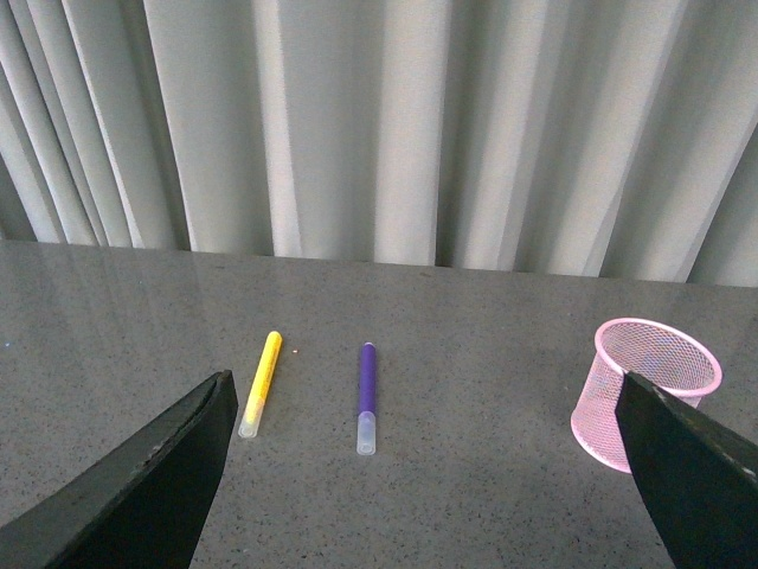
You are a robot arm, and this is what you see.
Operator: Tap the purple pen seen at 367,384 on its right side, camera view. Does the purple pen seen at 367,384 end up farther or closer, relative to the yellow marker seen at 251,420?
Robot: Closer
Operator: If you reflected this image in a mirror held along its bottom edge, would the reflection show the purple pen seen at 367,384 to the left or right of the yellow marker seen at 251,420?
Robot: Right
